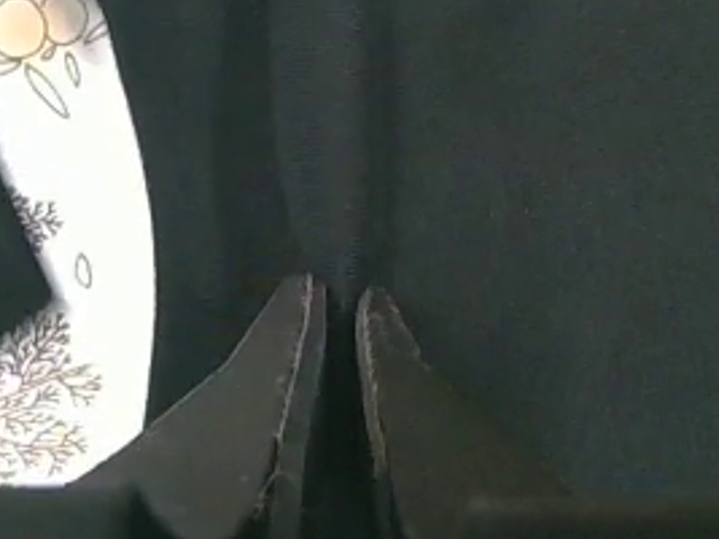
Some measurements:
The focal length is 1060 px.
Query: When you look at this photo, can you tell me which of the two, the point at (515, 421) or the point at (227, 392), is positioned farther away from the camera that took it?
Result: the point at (515, 421)
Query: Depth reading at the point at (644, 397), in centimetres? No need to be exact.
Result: around 17 centimeters
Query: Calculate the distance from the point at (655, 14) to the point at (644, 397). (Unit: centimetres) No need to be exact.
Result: around 6 centimeters
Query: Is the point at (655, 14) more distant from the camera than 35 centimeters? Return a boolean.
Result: false
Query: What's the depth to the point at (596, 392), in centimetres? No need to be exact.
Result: around 17 centimeters
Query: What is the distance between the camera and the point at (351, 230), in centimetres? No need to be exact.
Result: around 16 centimeters
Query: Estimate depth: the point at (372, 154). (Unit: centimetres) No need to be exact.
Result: around 16 centimeters
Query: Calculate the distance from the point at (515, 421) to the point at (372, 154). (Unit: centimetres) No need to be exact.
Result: around 5 centimeters
